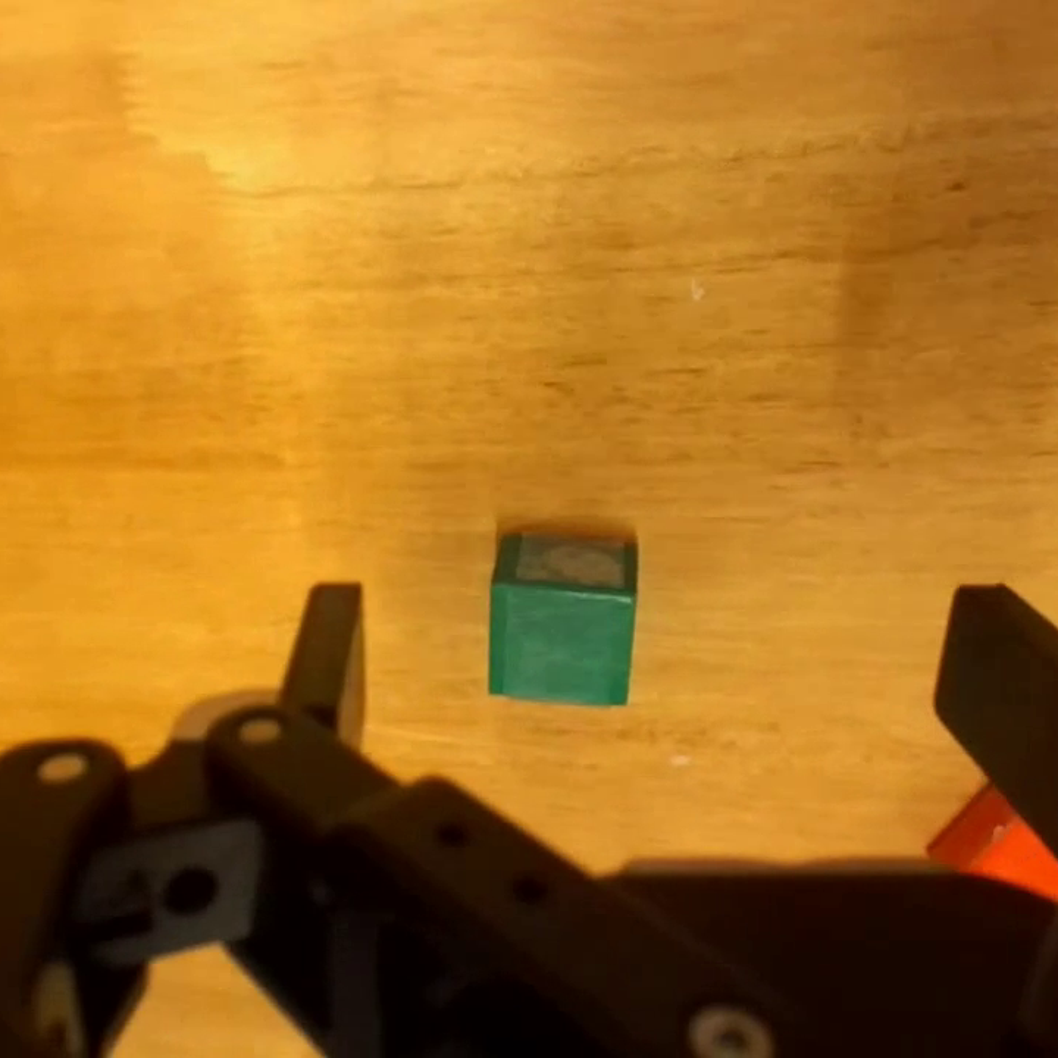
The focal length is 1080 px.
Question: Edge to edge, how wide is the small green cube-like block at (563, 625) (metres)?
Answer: 0.033

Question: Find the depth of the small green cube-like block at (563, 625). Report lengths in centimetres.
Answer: 24.8

